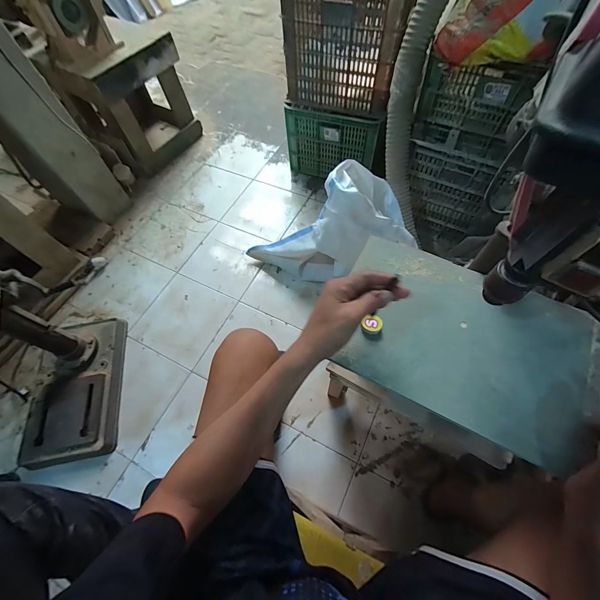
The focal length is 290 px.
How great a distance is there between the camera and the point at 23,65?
797 mm

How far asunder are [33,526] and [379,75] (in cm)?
134.0

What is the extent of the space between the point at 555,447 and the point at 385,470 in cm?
56.4

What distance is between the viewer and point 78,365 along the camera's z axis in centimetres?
96.6

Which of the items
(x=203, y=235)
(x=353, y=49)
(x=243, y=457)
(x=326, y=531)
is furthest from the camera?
(x=203, y=235)

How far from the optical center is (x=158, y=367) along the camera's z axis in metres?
1.008

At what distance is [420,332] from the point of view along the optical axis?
0.429m

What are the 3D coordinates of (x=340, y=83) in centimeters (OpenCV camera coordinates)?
(14.3, -76.0, 103.2)

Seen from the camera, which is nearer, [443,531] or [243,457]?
[243,457]

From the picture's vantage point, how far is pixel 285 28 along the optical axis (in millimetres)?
940

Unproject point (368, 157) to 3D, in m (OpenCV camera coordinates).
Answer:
(0.278, -0.573, 1.186)

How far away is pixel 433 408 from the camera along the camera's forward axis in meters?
0.386

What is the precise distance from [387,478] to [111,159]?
4.939ft

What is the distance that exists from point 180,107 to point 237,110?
359 mm

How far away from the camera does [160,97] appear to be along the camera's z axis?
1.646 m

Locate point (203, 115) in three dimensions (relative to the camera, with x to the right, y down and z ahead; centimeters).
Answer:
(-53.4, -102.2, 162.5)

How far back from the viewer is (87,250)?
119.5cm

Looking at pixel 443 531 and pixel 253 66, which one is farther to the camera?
pixel 253 66

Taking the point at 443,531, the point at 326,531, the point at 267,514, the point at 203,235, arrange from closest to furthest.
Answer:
the point at 267,514, the point at 326,531, the point at 443,531, the point at 203,235

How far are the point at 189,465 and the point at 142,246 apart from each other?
3.718 feet

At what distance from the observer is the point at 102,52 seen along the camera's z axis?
1.084 meters

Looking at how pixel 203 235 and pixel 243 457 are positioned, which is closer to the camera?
pixel 243 457

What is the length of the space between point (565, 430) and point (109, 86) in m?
1.580
